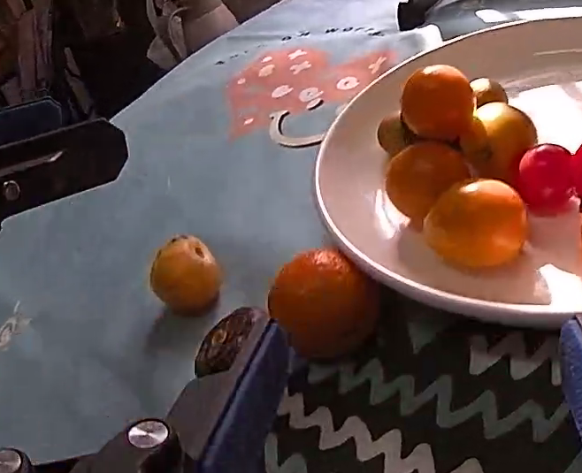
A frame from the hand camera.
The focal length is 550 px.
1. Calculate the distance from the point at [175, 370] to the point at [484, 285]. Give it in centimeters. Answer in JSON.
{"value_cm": 15.3}
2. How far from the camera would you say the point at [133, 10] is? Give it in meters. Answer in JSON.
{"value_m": 1.530}
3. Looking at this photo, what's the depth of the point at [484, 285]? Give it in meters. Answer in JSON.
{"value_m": 0.211}
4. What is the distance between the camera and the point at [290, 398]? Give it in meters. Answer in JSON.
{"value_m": 0.225}
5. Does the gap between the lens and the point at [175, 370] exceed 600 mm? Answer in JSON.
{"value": false}
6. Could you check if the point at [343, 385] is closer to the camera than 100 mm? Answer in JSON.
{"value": false}
